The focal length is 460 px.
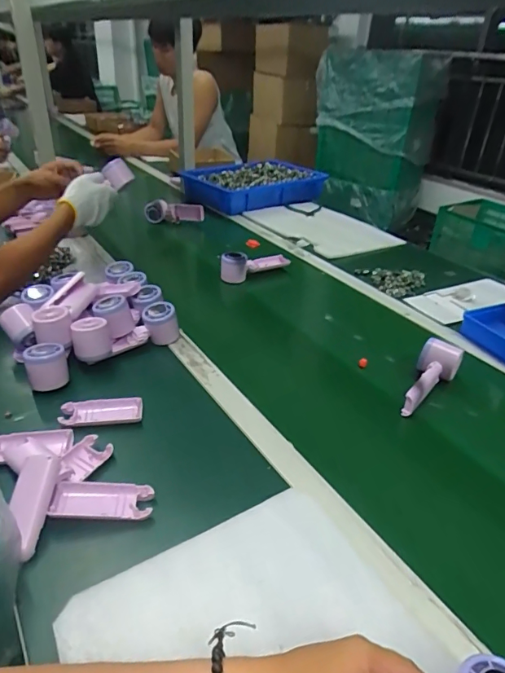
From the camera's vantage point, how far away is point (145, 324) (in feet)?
2.59

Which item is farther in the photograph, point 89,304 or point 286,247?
point 286,247

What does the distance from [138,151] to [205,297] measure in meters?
1.19

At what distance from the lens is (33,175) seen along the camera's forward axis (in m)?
1.08

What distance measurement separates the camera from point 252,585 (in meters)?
0.44

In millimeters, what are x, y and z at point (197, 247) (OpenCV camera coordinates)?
(-162, -262, 1365)

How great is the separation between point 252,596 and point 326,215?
122.1cm

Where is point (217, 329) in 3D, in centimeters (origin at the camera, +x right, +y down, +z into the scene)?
(-9.0, -1.8, 120.1)

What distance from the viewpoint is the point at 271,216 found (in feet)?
4.73

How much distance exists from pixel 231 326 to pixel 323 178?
710 millimetres

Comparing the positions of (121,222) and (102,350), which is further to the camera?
(121,222)

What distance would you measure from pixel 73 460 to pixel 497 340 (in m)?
0.72

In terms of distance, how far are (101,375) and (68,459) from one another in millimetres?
181

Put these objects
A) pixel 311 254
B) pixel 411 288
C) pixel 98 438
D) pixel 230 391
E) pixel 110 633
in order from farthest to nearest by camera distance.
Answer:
pixel 311 254, pixel 411 288, pixel 230 391, pixel 98 438, pixel 110 633

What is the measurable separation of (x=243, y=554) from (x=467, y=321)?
2.053ft

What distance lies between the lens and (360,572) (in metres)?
0.43

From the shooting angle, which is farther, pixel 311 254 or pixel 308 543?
pixel 311 254

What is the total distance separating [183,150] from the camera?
1690 mm

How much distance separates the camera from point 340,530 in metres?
0.47

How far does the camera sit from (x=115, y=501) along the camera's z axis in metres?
0.52

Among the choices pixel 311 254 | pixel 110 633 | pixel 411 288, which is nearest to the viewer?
pixel 110 633

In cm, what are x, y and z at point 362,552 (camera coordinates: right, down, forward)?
(10.6, 20.9, 44.8)

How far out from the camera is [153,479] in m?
0.56
